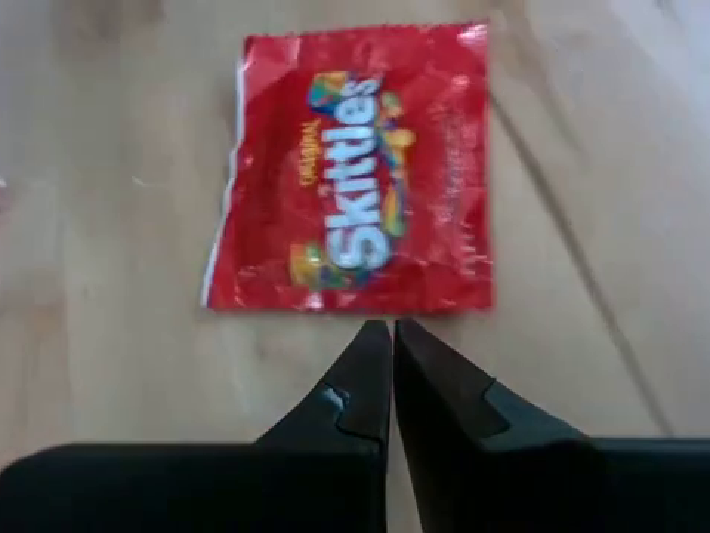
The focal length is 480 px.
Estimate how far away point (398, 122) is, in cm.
12.5
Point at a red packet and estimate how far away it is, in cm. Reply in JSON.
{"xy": [354, 228], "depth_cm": 11.8}
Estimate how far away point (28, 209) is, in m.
0.15
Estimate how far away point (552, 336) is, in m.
0.11
